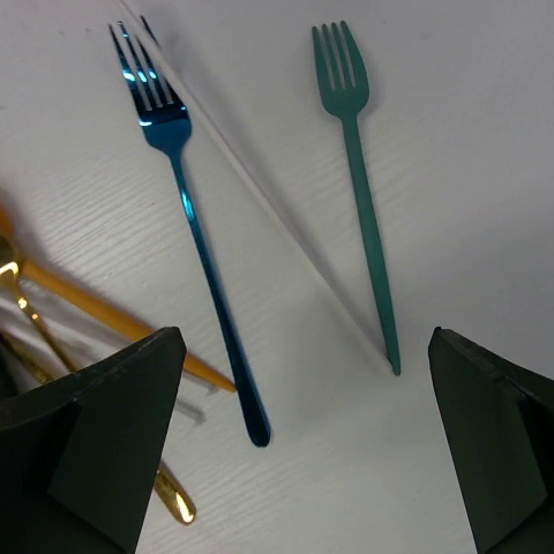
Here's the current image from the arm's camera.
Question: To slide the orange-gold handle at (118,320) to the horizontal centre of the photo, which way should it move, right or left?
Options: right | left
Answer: right

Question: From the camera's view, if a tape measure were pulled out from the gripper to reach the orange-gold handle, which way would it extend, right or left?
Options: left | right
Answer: left

